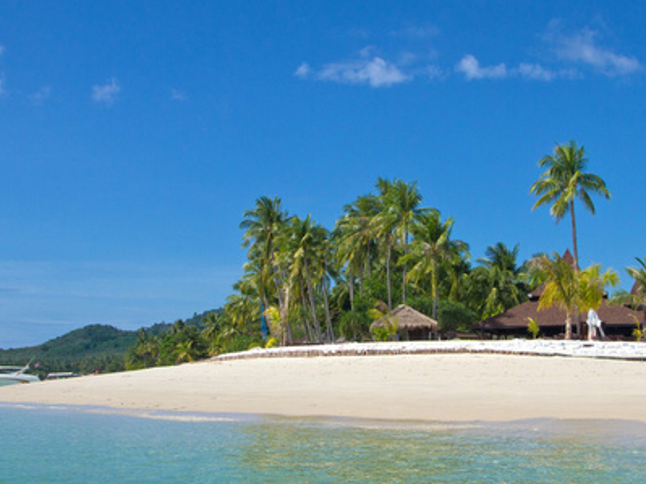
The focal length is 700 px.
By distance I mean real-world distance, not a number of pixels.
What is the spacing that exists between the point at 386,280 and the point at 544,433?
41835 mm

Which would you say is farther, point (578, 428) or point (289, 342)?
point (289, 342)

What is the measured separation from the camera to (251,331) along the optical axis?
73161mm

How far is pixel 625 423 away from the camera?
1282cm

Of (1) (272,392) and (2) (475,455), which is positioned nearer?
(2) (475,455)

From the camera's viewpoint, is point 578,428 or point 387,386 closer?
point 578,428

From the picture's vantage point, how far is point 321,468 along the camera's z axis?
9.48 meters

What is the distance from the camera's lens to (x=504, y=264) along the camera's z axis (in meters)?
60.0

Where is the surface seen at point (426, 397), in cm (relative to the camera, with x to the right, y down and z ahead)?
(271, 407, 1820)

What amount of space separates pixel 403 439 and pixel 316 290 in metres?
43.9

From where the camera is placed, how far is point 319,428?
14152 millimetres

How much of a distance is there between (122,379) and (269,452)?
20.1 metres

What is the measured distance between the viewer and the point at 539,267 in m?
35.9

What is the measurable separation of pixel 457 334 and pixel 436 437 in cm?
3487

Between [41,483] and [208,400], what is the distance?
12.0 metres

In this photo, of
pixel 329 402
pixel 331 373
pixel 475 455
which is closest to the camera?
pixel 475 455

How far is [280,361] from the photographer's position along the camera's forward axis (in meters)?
32.0

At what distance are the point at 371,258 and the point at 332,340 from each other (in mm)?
7911

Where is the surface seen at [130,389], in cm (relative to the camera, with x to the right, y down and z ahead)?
(-688, 534, 2637)

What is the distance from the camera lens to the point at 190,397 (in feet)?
74.1

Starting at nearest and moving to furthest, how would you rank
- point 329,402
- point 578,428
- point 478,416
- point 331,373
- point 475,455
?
1. point 475,455
2. point 578,428
3. point 478,416
4. point 329,402
5. point 331,373

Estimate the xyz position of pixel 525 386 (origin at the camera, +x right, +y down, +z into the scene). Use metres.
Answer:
(5.66, 4.05, 19.23)

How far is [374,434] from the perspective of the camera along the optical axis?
12.8m
